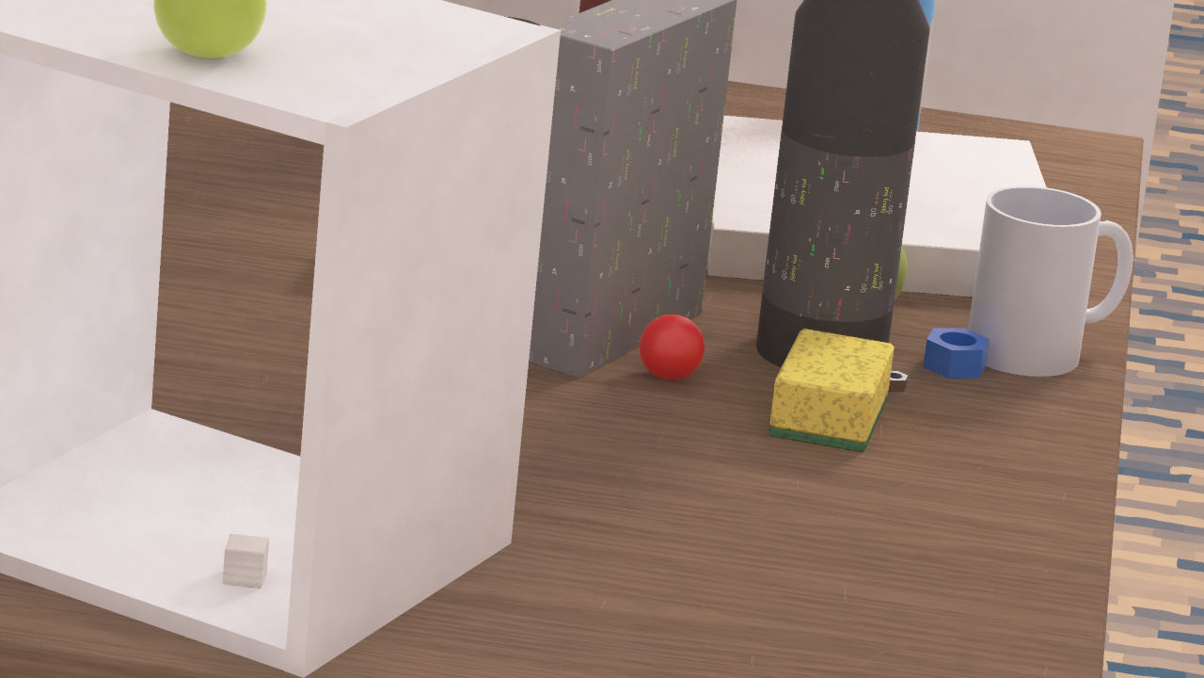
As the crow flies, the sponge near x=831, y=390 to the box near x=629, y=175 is 0.20 metres.
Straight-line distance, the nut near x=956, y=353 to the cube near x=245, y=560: 0.62 metres.
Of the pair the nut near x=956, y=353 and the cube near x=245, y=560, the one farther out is the nut.
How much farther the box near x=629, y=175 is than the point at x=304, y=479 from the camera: 0.46 metres.
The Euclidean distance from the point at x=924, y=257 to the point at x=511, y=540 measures 0.55 metres.
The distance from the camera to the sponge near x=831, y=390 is 2.64 metres.
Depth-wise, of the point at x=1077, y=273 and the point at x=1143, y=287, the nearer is the point at x=1077, y=273.
